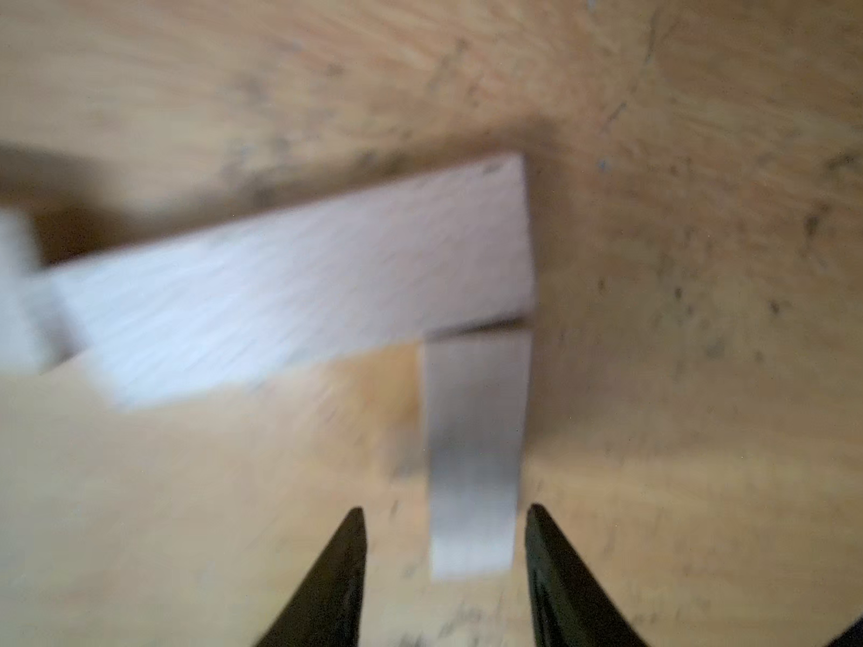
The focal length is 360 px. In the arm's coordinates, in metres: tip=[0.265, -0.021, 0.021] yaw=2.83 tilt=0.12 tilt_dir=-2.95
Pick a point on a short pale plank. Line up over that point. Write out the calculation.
Short pale plank: at (474, 448)
Where the gripper would land: (437, 519)
Gap right in the picture ≈ 0.009 m
Gap up in the picture ≈ 0.023 m
Picture right, in the arm's axes = (cos(yaw), sin(yaw)) = (cos(2.83), sin(2.83)) = (-0.952, 0.307)
Picture up, in the arm's axes = (-sin(yaw), cos(yaw)) = (-0.307, -0.952)
Move = gap right * picture right + gap up * picture up = 0.009 * (-0.952, 0.307) + 0.023 * (-0.307, -0.952) = (-0.016, -0.019) m
New position = tip + move = (0.265, -0.021) + (-0.016, -0.019) = (0.249, -0.040) m
Length of the move = sqrt((-0.016)^2 + (-0.019)^2) = 0.025 m
Lined up to begin with (within 0.02 m)? 0.025 >= 0.02, so no
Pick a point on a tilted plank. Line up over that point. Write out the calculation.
Tilted plank: at (294, 281)
Where the gripper would land: (437, 519)
Gap right in the picture ≈ -0.028 m
Gap up in the picture ≈ 0.063 m
Picture right, in the arm's axes = (cos(yaw), sin(yaw)) = (cos(2.83), sin(2.83)) = (-0.952, 0.307)
Picture up, in the arm's axes = (-sin(yaw), cos(yaw)) = (-0.307, -0.952)
Move = gap right * picture right + gap up * picture up = -0.028 * (-0.952, 0.307) + 0.063 * (-0.307, -0.952) = (0.007, -0.069) m
New position = tip + move = (0.265, -0.021) + (0.007, -0.069) = (0.272, -0.090) m
Length of the move = sqrt(0.007^2 + (-0.069)^2) = 0.069 m
Lined up to begin with (within 0.02 m)? 0.069 >= 0.02, so no
